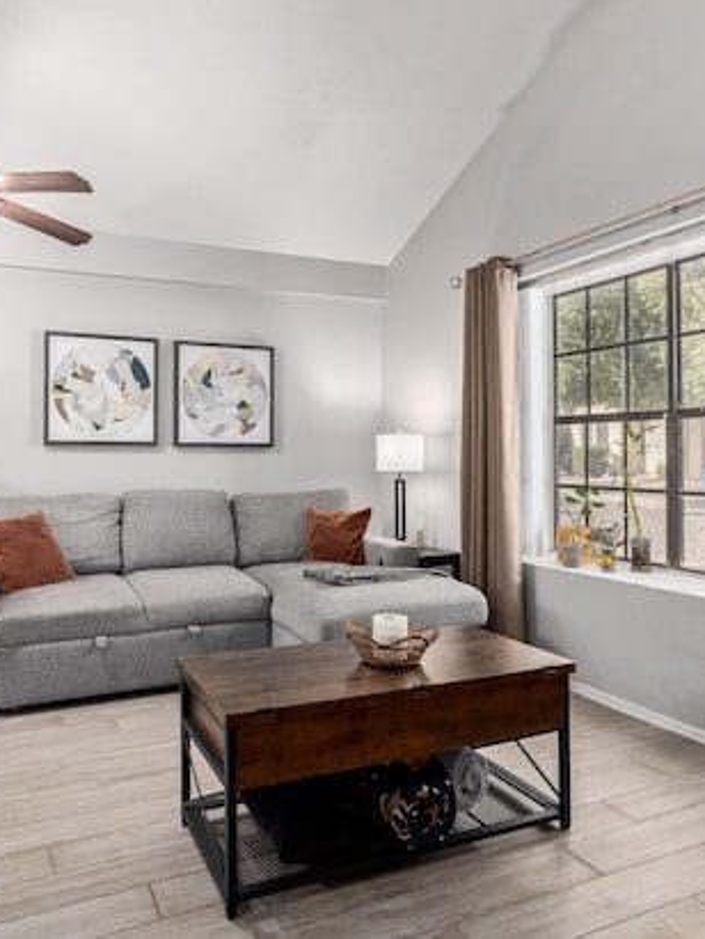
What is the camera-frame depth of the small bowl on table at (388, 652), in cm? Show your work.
Edges: (345, 634), (438, 638)
Real size across the line of sight ≈ 27.7 cm
Size in the image = √((438 − 345)² + (638 − 634)²) = 93 px
Focal length ≈ 720 px
Depth = focal length × real size ÷ size in the image = 720 × 27.7 ÷ 93 = 214.5 cm
